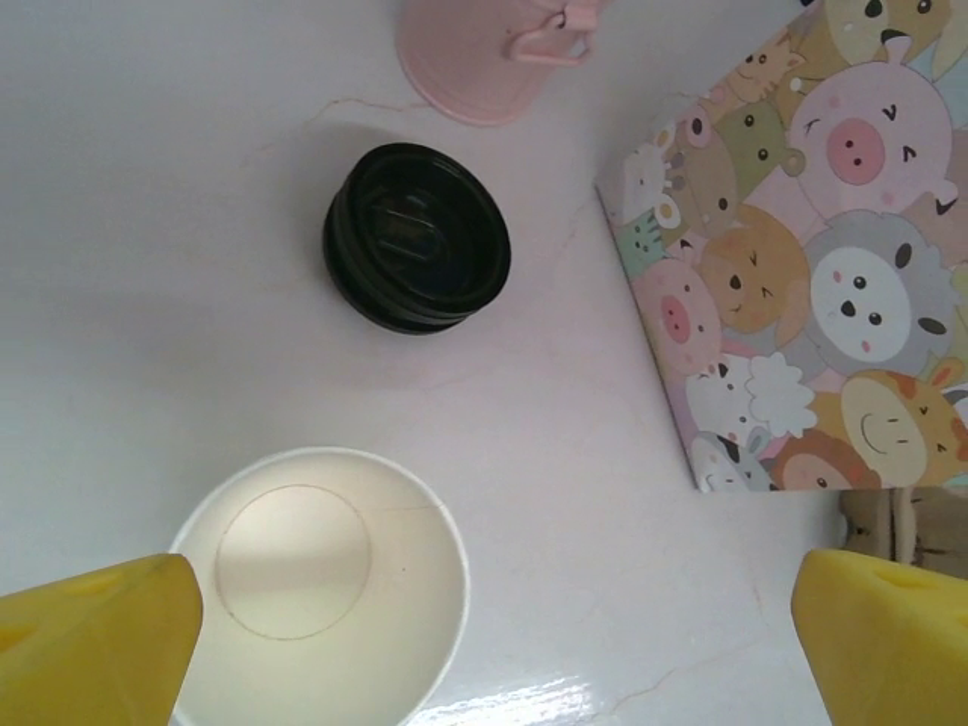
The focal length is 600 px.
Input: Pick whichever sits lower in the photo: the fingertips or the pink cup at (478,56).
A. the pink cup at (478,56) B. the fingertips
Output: B. the fingertips
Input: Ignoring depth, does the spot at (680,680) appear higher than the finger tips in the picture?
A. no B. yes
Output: A. no
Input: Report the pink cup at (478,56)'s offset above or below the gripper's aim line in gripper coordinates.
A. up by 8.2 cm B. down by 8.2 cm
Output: A. up by 8.2 cm
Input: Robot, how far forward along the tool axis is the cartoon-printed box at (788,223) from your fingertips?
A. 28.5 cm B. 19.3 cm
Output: B. 19.3 cm
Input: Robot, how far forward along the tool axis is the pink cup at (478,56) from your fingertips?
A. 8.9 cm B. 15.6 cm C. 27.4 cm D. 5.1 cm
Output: C. 27.4 cm
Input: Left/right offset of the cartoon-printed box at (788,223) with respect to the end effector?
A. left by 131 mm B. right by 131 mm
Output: B. right by 131 mm
